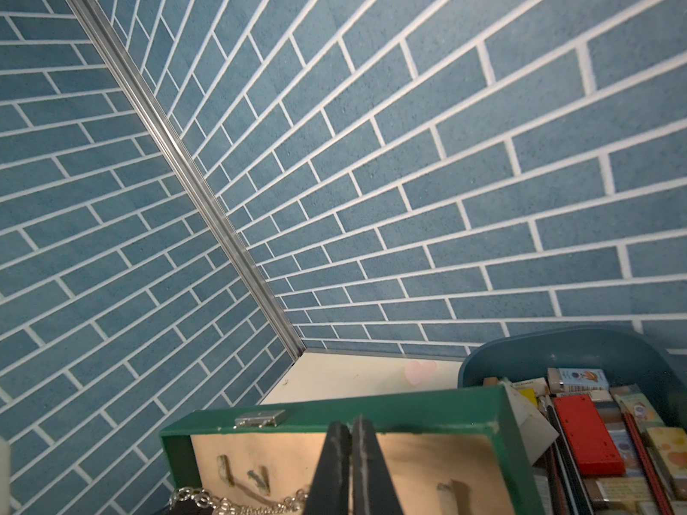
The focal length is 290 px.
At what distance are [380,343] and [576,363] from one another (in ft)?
1.010

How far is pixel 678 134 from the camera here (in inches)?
8.69

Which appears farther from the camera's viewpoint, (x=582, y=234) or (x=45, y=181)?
(x=45, y=181)

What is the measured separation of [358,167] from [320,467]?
36.3 cm

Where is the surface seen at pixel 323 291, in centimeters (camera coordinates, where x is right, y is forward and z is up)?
(-4.0, 57.6, -6.5)

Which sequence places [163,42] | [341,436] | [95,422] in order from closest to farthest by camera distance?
[341,436] → [95,422] → [163,42]

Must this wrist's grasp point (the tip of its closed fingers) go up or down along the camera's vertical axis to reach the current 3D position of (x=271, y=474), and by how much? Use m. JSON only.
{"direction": "down", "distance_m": 0.072}

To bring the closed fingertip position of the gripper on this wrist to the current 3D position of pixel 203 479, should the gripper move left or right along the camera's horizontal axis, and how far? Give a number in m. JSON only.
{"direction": "left", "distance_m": 0.107}

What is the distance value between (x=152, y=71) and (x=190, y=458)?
63.2 cm

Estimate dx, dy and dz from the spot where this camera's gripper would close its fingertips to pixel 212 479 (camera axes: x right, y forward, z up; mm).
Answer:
(-97, 115, -100)

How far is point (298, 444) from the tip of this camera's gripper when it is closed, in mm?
81

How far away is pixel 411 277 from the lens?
43.3cm

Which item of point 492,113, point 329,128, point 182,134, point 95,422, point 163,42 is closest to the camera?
point 492,113

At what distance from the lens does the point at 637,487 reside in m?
0.205

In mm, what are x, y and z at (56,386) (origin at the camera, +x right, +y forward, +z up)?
(-446, 440, -187)

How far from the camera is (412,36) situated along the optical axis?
0.946ft

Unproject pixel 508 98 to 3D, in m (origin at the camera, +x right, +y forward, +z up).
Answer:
(0.150, 0.269, 0.135)

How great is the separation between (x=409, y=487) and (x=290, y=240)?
47.3 centimetres

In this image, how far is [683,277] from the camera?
0.257 meters

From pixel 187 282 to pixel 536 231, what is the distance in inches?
23.97

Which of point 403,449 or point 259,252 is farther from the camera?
point 259,252

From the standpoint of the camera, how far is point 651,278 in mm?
271

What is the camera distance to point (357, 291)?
51.7 cm

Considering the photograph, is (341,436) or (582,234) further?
(582,234)

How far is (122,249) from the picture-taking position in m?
0.530

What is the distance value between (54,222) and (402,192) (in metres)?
0.559

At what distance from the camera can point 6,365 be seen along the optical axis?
0.409 m
